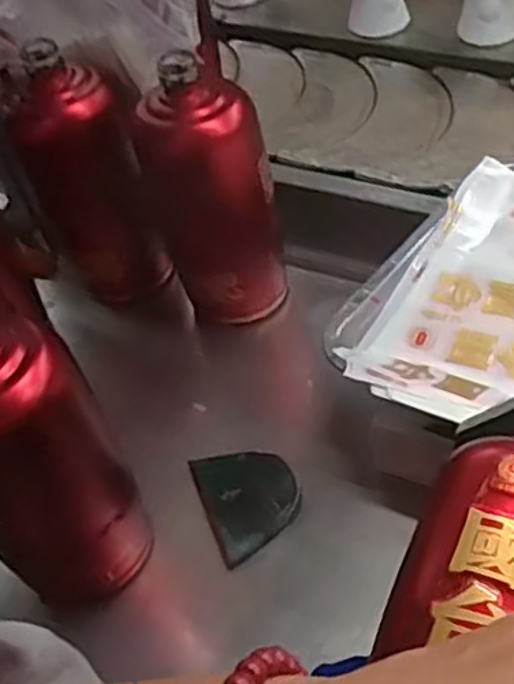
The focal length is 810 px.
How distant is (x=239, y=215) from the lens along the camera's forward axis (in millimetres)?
576

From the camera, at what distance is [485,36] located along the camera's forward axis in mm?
791

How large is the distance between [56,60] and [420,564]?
1.417 feet

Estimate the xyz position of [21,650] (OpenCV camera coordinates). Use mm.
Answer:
(-76, 101, 269)

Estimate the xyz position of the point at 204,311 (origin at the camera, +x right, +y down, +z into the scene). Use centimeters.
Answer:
(-3.7, -2.1, 62.4)

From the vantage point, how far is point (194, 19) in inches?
21.60

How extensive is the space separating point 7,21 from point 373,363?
0.323 meters

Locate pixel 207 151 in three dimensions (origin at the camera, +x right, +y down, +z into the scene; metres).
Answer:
(-0.029, -0.121, 0.548)

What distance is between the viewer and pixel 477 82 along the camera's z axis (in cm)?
75.8

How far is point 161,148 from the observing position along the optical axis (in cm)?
54.7

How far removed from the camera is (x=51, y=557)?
0.454 meters

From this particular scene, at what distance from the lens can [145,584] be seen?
48.6 cm

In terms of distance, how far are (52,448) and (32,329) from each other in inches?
2.27

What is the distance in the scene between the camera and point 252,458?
521 mm

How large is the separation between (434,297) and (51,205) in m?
0.302

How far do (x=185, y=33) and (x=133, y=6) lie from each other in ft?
0.109

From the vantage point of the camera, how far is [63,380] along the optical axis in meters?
0.406

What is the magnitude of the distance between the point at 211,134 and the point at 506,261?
0.695ft
